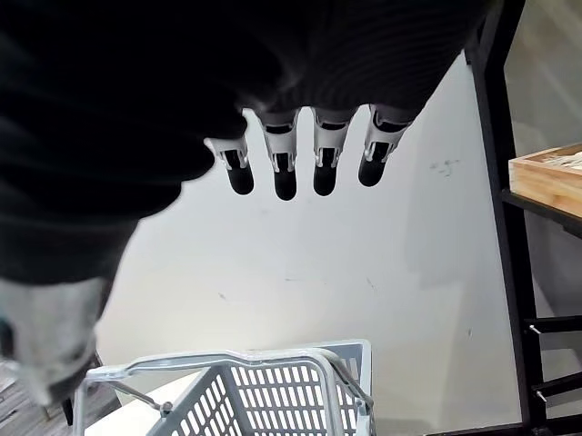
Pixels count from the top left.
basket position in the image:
264,394
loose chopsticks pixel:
Not in view
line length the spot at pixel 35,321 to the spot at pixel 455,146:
0.678m
